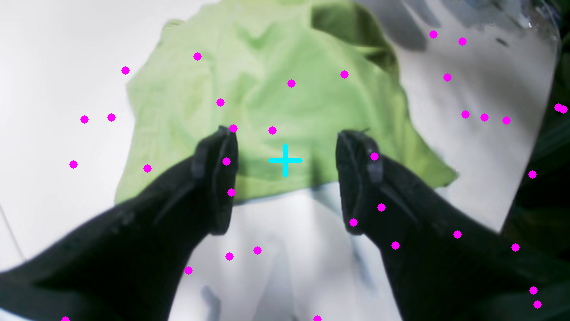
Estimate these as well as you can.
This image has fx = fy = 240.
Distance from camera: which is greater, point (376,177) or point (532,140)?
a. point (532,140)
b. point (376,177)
a
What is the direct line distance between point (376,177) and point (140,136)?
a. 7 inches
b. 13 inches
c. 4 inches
a
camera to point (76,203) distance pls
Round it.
7 inches
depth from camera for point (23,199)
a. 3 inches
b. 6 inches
b
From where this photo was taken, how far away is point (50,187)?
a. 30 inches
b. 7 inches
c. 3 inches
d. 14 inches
b
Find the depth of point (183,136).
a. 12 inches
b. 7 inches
b
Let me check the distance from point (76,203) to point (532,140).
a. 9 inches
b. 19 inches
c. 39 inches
b
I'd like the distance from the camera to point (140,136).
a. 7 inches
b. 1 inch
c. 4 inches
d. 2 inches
a
